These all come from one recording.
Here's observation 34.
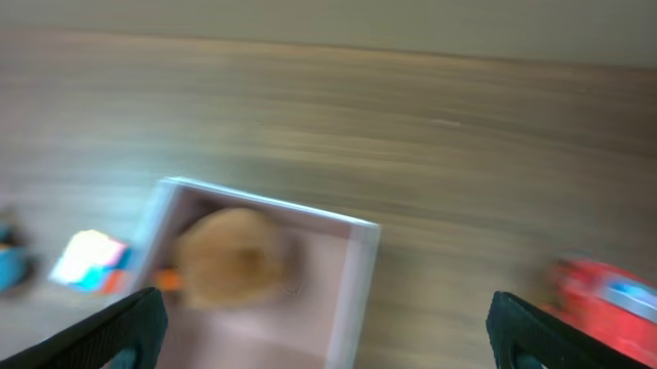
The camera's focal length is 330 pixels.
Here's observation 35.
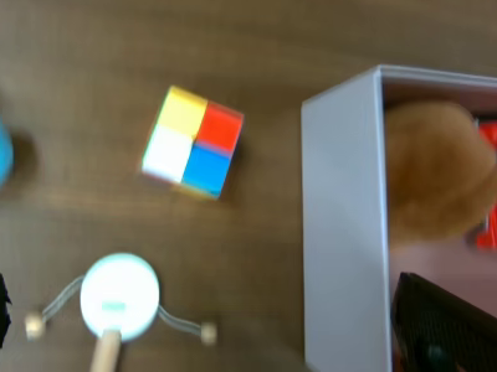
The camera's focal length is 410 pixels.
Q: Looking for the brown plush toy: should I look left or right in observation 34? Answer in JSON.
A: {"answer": "left"}
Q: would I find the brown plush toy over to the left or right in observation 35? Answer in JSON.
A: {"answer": "right"}
